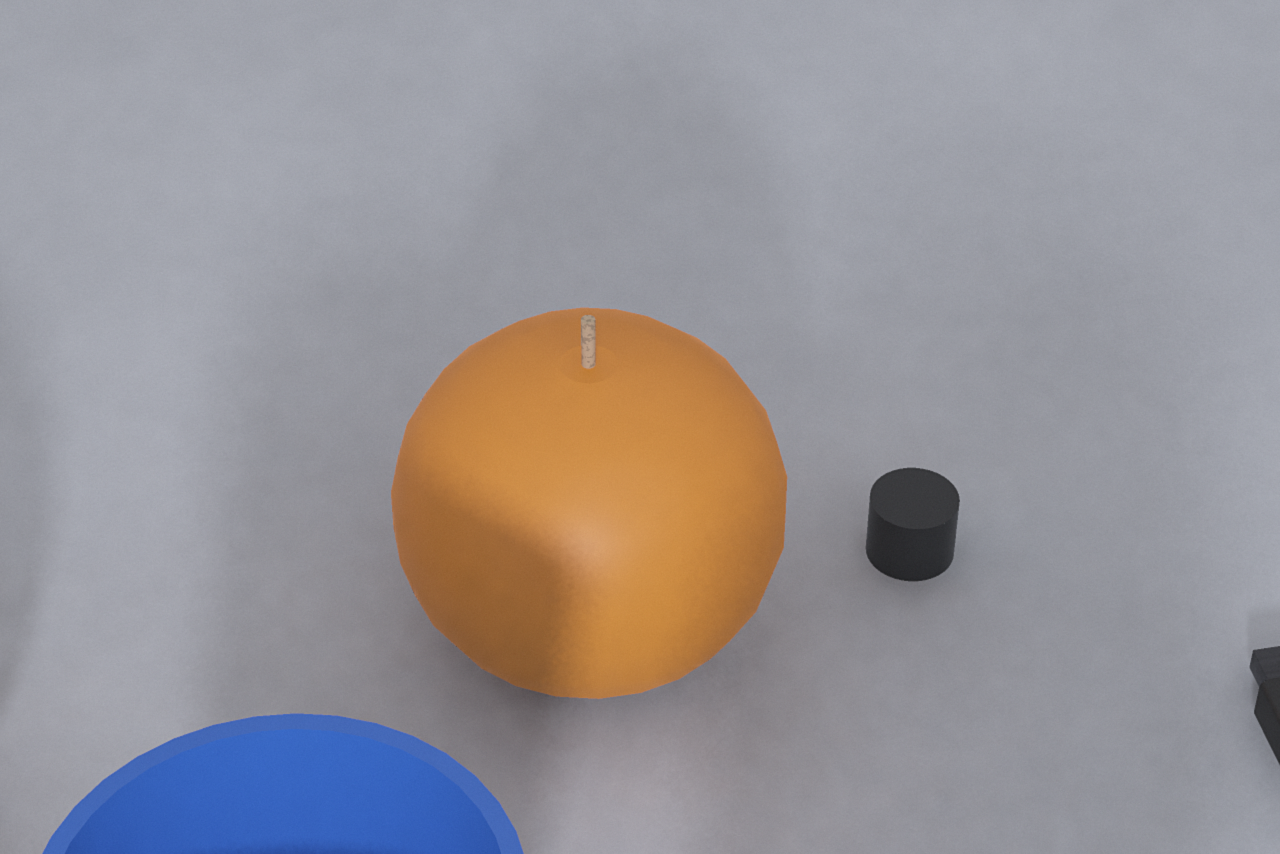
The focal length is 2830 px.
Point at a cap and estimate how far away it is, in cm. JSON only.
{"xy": [912, 524], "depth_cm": 54.4}
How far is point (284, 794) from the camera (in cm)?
41.3
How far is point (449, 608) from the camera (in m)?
0.501
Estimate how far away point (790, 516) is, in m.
0.566
